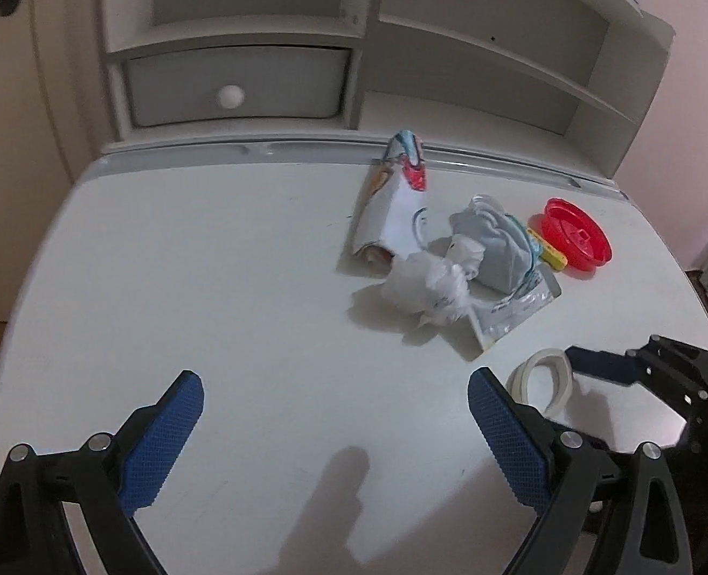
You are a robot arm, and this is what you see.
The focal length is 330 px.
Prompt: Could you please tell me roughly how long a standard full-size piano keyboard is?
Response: About 1.2 metres

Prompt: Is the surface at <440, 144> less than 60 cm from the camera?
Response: Yep.

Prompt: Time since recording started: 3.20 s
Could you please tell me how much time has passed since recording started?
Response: 3.20 s

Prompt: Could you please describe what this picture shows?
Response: A robot gripper is held over a white desk with crumpled wrappers and other small items scattered on it, in front of a shelf unit.

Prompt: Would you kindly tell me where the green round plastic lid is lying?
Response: The lid is red, not green; it's at the back right of the desk.

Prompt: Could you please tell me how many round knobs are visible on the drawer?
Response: There is one round knob on the drawer.

